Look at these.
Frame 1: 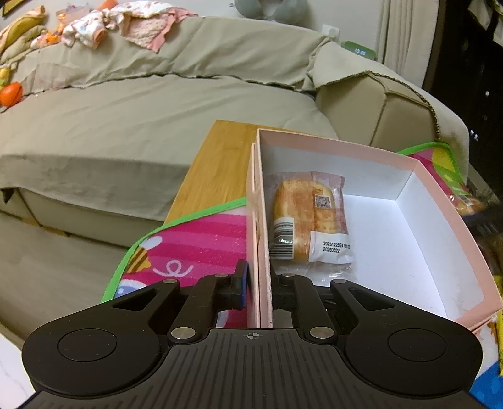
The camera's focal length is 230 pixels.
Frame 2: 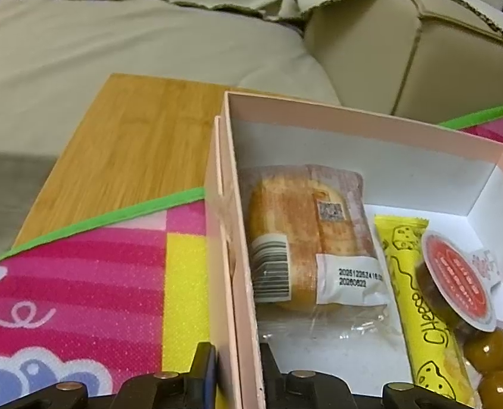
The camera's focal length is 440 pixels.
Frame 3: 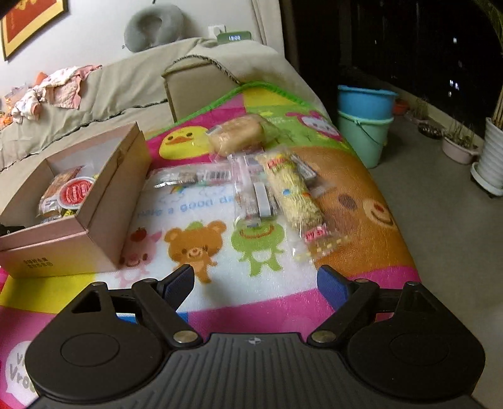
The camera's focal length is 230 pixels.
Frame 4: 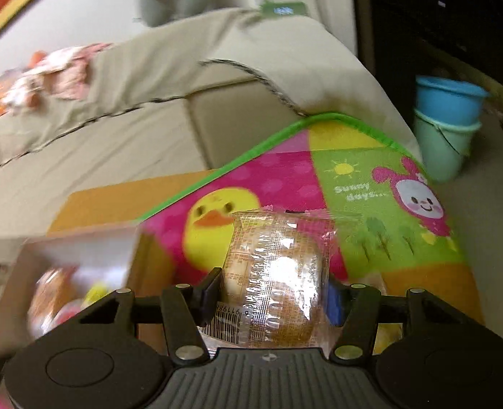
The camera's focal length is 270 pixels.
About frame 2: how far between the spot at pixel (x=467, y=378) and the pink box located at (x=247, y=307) 12.1 cm
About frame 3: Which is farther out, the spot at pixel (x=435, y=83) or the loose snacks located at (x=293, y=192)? The spot at pixel (x=435, y=83)
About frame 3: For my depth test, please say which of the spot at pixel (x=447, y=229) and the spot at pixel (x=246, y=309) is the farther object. The spot at pixel (x=447, y=229)
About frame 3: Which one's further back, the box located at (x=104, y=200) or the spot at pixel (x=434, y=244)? The spot at pixel (x=434, y=244)
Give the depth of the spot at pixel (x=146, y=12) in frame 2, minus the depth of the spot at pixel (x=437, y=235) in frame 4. 53.8 cm
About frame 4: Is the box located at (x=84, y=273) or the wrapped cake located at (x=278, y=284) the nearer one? The wrapped cake
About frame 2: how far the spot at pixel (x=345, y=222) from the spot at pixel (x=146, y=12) 70.7 cm
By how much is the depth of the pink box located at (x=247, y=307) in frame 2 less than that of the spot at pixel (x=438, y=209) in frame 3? 77.4 cm
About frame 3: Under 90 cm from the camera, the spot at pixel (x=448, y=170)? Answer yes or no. No
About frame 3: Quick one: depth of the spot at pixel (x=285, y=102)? 44.1 cm
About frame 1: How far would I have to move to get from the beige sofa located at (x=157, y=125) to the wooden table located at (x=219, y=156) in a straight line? 28.4 cm
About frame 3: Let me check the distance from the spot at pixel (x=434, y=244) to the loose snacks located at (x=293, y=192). 93.3 cm
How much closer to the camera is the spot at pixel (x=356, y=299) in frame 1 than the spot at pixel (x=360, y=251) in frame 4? 14.4 cm
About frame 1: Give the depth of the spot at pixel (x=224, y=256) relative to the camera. 17.6 cm
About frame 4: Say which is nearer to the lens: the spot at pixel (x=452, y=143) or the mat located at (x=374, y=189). The mat located at (x=374, y=189)
